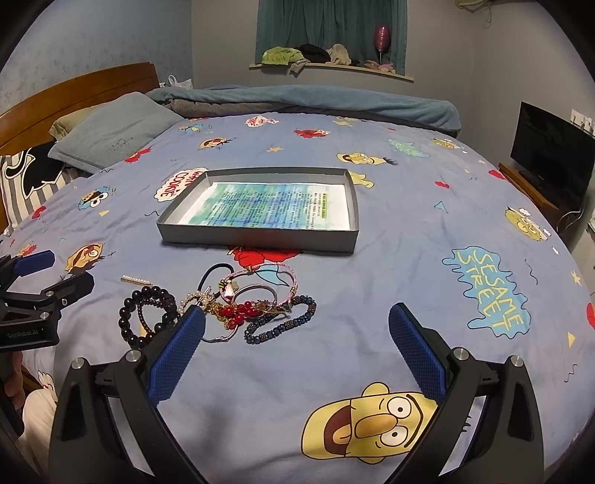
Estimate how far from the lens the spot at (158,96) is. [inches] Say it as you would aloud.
forty-one inches
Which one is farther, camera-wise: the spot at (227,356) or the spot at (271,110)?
the spot at (271,110)
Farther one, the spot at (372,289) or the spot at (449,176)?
the spot at (449,176)
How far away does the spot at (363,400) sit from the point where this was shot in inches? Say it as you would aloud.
six inches
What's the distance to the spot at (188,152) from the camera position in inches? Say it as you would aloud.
twenty-five inches
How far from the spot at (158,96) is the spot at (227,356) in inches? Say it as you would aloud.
sixty-one inches
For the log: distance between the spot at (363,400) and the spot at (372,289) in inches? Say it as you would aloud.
five inches
